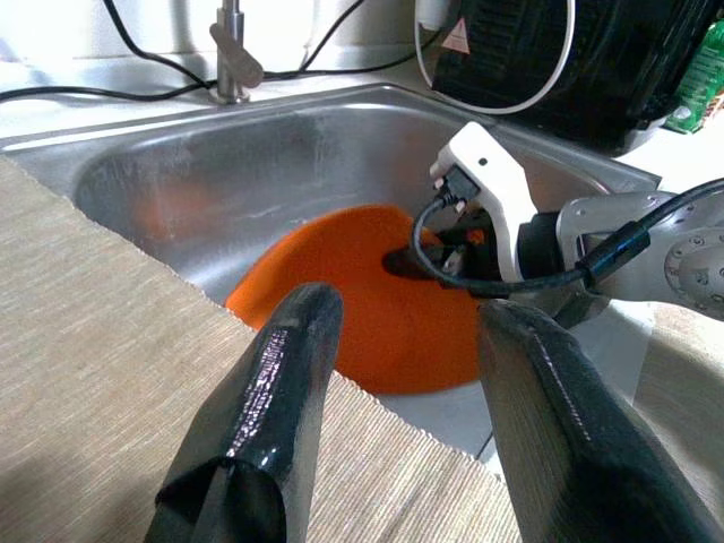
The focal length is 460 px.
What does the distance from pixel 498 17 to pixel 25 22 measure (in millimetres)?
493

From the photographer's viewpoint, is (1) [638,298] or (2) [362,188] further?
(2) [362,188]

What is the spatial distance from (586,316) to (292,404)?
0.253 metres

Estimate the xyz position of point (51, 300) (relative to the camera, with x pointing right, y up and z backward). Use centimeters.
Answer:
(-14.3, -1.2, -20.6)

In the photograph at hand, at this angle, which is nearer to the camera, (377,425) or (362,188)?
(377,425)

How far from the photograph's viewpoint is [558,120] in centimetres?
57.1

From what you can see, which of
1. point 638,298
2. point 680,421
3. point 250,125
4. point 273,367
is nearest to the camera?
point 273,367

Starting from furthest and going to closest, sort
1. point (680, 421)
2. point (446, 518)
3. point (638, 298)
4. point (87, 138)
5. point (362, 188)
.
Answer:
point (362, 188), point (87, 138), point (638, 298), point (680, 421), point (446, 518)

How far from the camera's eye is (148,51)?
45.4cm

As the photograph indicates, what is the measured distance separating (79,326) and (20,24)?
32.2cm

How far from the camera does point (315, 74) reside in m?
0.616

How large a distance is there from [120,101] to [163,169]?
0.091m

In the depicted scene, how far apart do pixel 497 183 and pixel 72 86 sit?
1.254 feet

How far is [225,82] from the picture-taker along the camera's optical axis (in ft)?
1.504

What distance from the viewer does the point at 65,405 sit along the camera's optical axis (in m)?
0.164

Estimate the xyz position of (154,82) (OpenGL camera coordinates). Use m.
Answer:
(-0.212, 0.191, -0.453)

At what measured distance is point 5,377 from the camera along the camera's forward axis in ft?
0.558

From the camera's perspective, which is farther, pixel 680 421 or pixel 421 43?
pixel 421 43

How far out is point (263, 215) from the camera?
531 mm

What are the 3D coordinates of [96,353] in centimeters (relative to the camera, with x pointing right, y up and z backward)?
(-10.9, -3.2, -18.4)

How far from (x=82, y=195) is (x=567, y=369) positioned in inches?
13.38

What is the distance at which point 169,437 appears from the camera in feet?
0.524

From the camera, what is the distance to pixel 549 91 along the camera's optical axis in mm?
553
